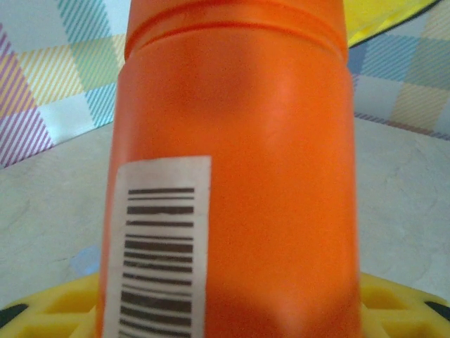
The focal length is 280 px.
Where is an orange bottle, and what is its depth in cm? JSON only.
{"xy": [230, 239], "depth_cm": 4.8}
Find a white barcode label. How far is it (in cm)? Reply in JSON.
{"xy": [158, 246], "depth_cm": 5.0}
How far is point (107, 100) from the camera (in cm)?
57.8
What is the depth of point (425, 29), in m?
0.525
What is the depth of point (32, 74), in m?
0.453
